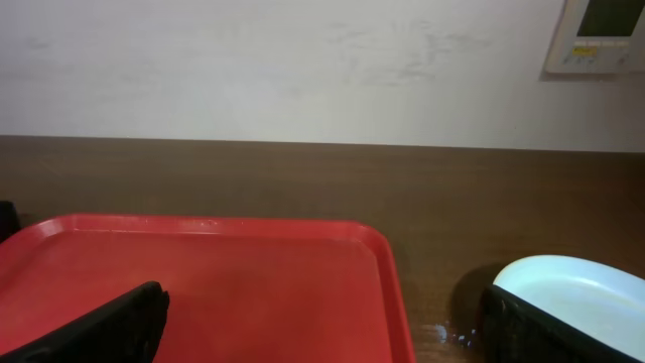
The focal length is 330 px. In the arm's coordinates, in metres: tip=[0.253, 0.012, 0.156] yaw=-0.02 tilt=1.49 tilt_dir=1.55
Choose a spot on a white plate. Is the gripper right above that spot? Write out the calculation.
White plate: pixel (590, 293)
Going straight down, the gripper lands: below the image
Gap right in the image ~ 0.241 m
Gap up in the image ~ 0.141 m
Image right, in the arm's axes = (cos(yaw), sin(yaw)) = (cos(-0.02), sin(-0.02)) = (1.000, -0.020)
Image up, in the arm's axes = (-sin(yaw), cos(yaw)) = (0.020, 1.000)
Move = gap right * image right + gap up * image up = 0.241 * (1.000, -0.020) + 0.141 * (0.020, 1.000) = (0.244, 0.136) m
Goal = tip + move = (0.253, 0.012) + (0.244, 0.136) = (0.497, 0.148) m
Distance to move = sqrt(0.244**2 + 0.136**2) = 0.279 m
Lined up (within 0.02 m)? 0.279 >= 0.02, so no
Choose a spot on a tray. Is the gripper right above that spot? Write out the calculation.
Tray: pixel (280, 285)
Going straight down, the gripper lands: below the image
Gap right in the image ~ -0.040 m
Gap up in the image ~ 0.158 m
Image right, in the arm's axes = (cos(yaw), sin(yaw)) = (cos(-0.02), sin(-0.02)) = (1.000, -0.020)
Image up, in the arm's axes = (-sin(yaw), cos(yaw)) = (0.020, 1.000)
Move = gap right * image right + gap up * image up = -0.040 * (1.000, -0.020) + 0.158 * (0.020, 1.000) = (-0.037, 0.159) m
Goal = tip + move = (0.253, 0.012) + (-0.037, 0.159) = (0.216, 0.171) m
Distance to move = sqrt((-0.037)**2 + 0.159**2) = 0.163 m
Lined up (within 0.02 m)? 0.163 >= 0.02, so no
